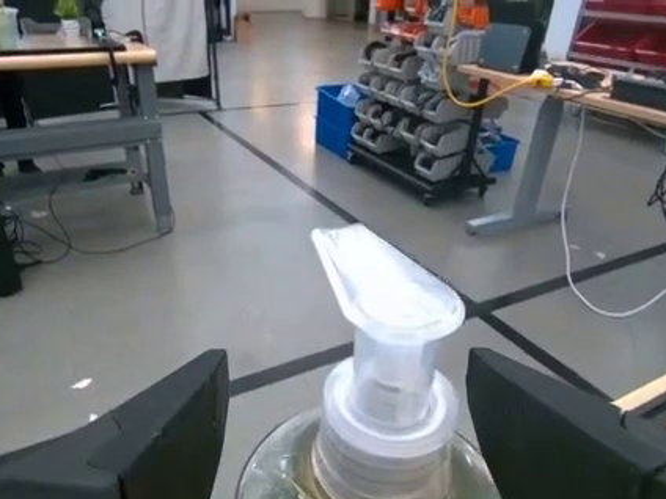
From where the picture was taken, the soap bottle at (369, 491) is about 9.6 cm away.
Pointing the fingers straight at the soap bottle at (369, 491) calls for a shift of 0.2 cm right and 1.4 cm down.
